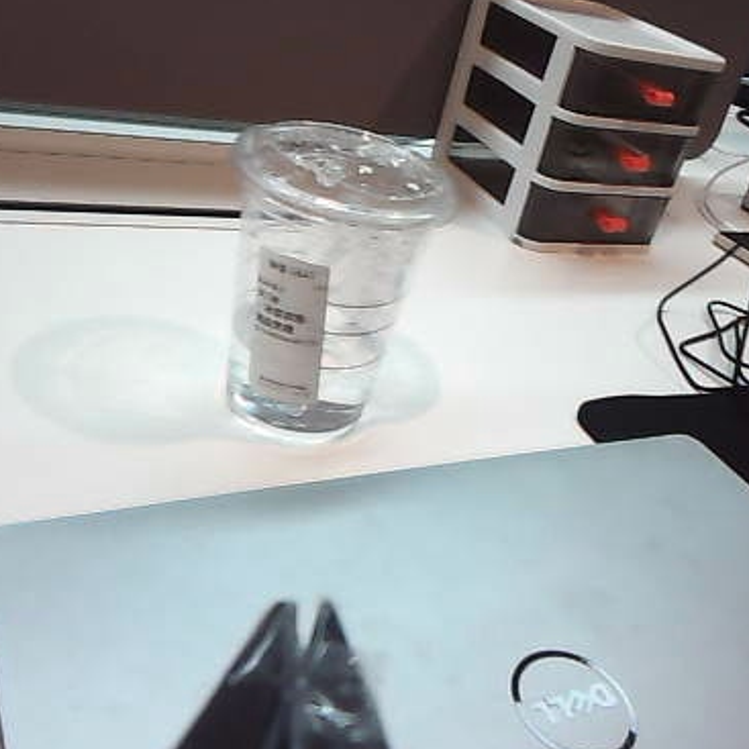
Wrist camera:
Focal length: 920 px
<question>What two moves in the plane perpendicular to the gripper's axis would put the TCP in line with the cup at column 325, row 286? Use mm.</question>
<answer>21 left, 104 down</answer>
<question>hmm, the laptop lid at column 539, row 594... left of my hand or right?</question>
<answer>right</answer>
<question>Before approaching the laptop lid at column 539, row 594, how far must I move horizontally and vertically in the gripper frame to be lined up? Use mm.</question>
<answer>59 right, 181 down</answer>
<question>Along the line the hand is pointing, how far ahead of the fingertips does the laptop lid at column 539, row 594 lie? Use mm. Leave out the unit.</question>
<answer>167</answer>
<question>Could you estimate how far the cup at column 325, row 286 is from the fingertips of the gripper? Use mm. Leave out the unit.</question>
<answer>272</answer>
